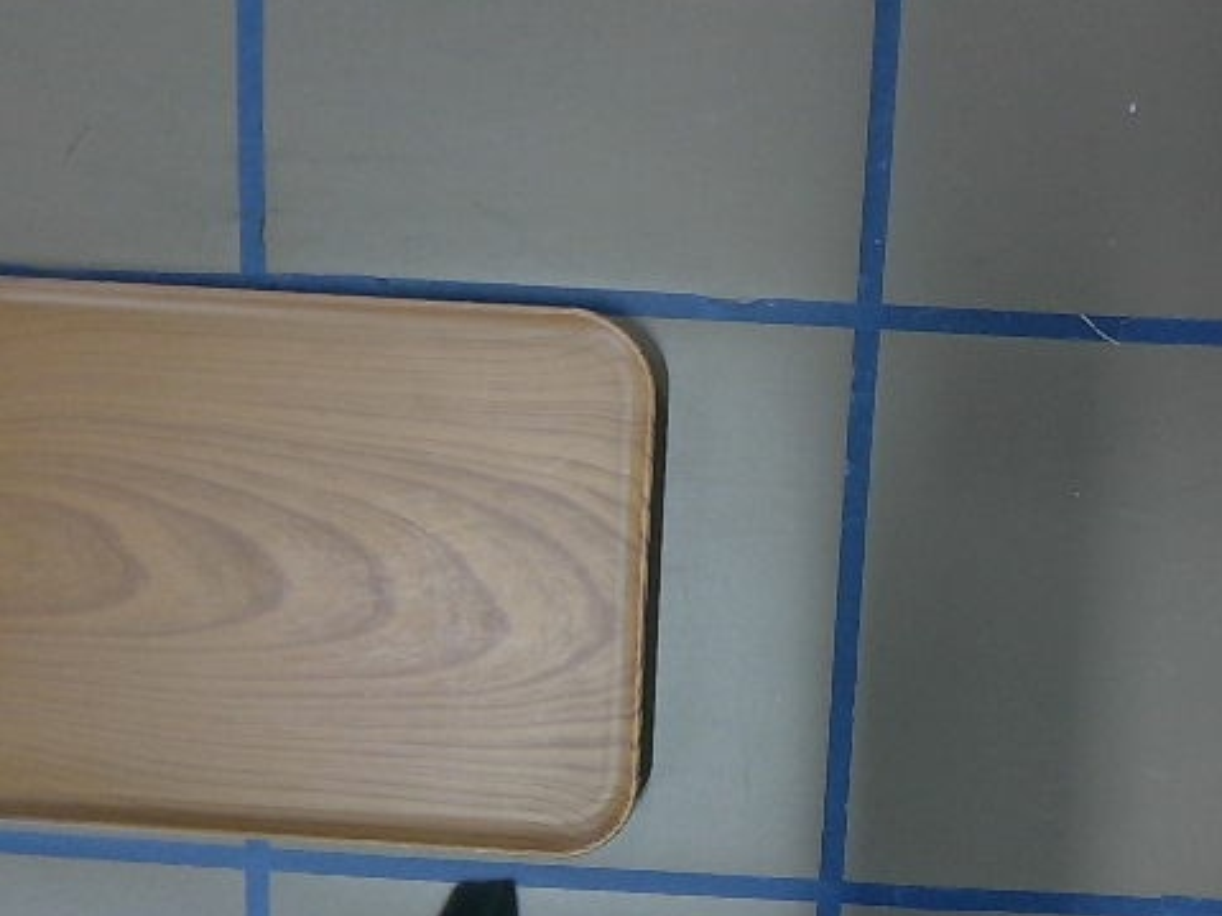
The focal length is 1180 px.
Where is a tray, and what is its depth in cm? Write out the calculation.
Position in the image: (304, 552)
Edge pixels: (281, 834), (313, 297)
Size in pixels = sqrt((313 - 281)^2 + (834 - 297)^2) = 538 px
Actual size: about 22.7 cm
Distance from the camera = focal length * actual size / size in pixels = 1180 * 22.7 / 538 = 49.8 cm
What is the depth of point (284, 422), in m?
0.48
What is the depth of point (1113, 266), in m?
0.47
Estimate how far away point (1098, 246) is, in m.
0.47
